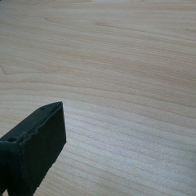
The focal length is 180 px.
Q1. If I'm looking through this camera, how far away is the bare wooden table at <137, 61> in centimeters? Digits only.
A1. 17.9

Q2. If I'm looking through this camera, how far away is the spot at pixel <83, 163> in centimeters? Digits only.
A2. 13.8

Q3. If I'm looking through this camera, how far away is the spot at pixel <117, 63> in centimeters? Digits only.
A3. 18.6

